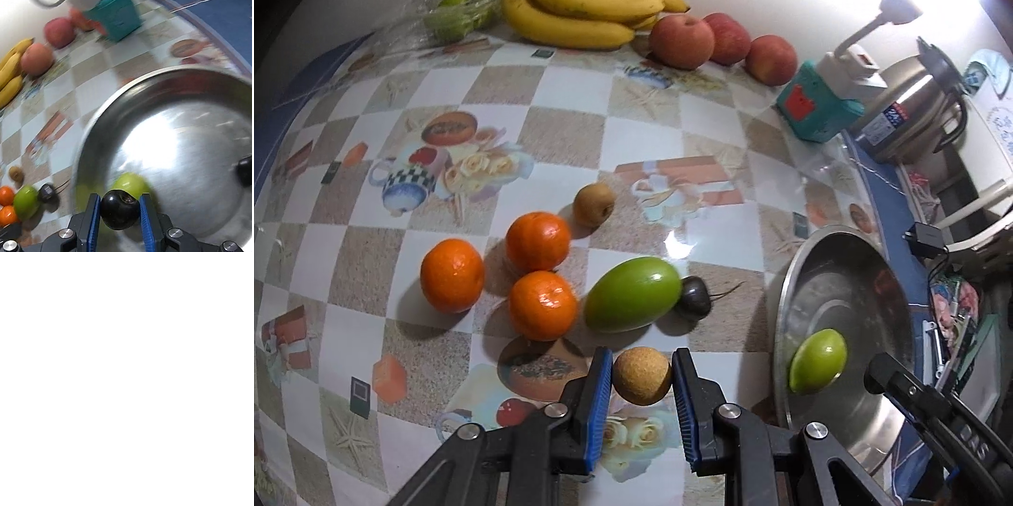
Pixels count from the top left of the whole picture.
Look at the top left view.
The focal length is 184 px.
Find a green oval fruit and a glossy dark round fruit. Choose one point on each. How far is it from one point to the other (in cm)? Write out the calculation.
Green oval fruit: at (129, 182), depth ≈ 16.0 cm
Glossy dark round fruit: at (119, 213), depth ≈ 11.1 cm
Difference in the image plane ≈ 1.5 cm
Depth difference = 16.0 - 11.1 = 4.9 cm
Total distance = √(difference in the image plane² + depth difference²) = √(1.5² + 4.9²) = 5.1 cm
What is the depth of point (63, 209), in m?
0.220
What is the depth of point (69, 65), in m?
0.318
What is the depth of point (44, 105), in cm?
30.5
